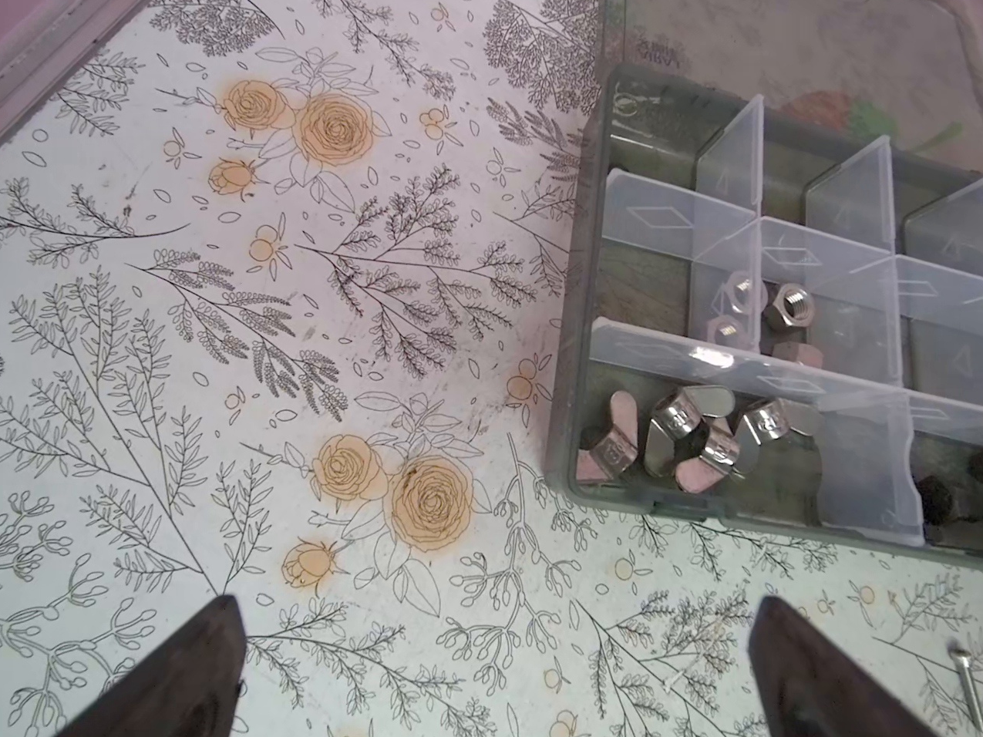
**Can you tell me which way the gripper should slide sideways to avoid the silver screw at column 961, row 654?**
left

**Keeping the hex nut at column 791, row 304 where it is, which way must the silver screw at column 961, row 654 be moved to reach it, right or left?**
left

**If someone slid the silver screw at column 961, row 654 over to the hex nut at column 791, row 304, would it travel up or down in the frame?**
up

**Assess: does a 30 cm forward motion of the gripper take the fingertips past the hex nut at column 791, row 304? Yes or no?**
yes

